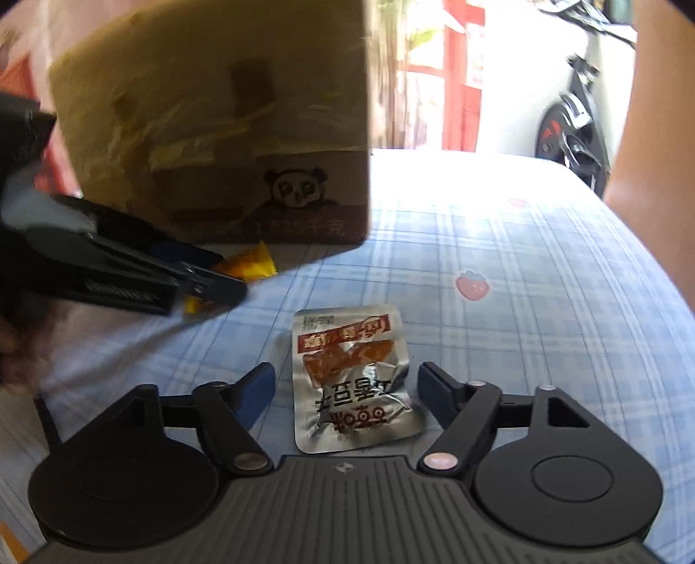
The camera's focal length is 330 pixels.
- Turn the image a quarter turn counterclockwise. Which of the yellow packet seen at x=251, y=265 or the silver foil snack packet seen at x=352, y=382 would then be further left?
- the yellow packet
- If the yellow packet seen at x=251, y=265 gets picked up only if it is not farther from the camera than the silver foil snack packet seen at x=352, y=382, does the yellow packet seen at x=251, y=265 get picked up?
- no
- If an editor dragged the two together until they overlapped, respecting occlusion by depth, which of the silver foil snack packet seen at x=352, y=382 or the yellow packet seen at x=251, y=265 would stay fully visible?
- the silver foil snack packet
